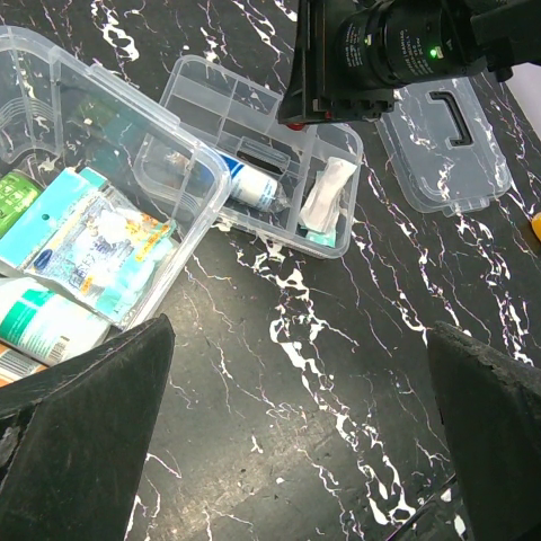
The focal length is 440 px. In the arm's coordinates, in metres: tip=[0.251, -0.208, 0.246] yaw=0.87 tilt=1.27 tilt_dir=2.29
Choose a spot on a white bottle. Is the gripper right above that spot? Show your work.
White bottle: pixel (19, 312)
Where the gripper would land: (173, 391)
Error right in the picture ≈ -0.109 m
Error up in the picture ≈ 0.039 m
Picture right, in the arm's axes = (cos(yaw), sin(yaw)) = (cos(0.87), sin(0.87)) = (0.645, 0.764)
Picture up, in the arm's axes = (-sin(yaw), cos(yaw)) = (-0.764, 0.645)
Move = error right × picture right + error up × picture up = -0.109 × (0.645, 0.764) + 0.039 × (-0.764, 0.645) = (-0.100, -0.058) m
Goal = tip + move = (0.251, -0.208) + (-0.100, -0.058) = (0.151, -0.266) m
Length of the move = √((-0.100)² + (-0.058)²) = 0.116 m
Lined up (within 0.02 m)? 0.116 ≥ 0.02, so no
